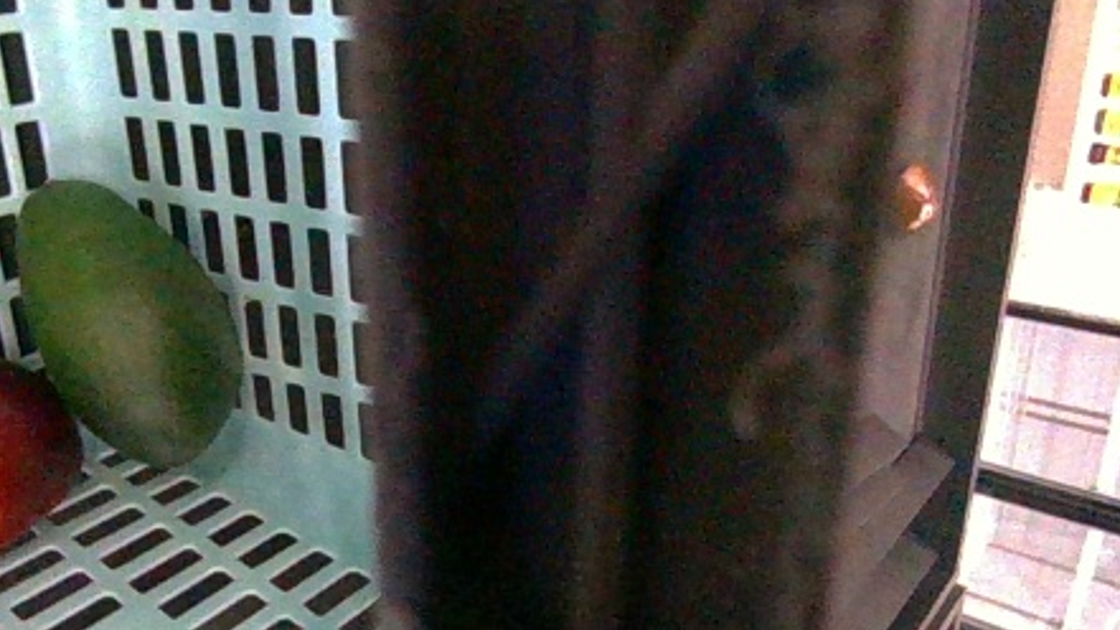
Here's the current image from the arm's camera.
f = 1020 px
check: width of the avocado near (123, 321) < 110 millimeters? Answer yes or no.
yes
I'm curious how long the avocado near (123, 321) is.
8.7 centimeters
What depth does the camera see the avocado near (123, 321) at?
29.5 centimeters
